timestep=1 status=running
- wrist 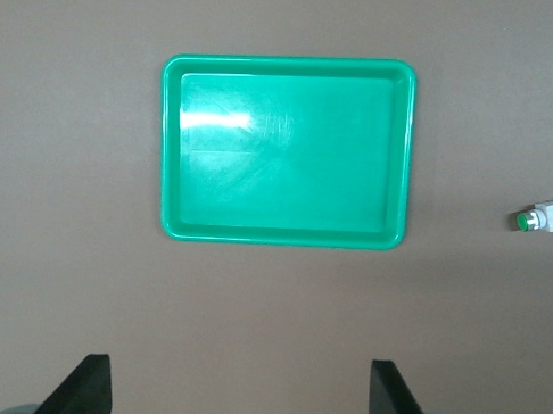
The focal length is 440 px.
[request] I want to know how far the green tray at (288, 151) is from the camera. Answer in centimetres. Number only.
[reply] 61.8
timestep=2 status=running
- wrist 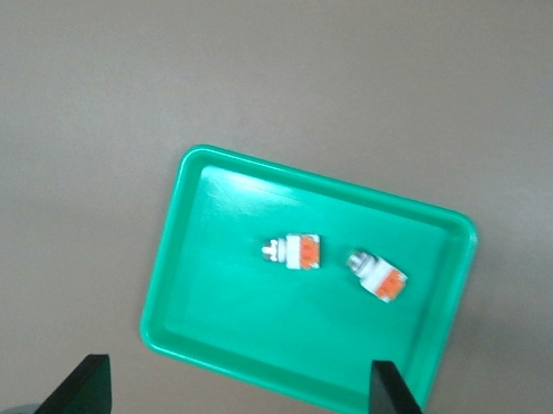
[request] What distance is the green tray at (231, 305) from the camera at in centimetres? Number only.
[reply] 53.0
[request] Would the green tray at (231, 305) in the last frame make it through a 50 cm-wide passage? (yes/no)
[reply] yes
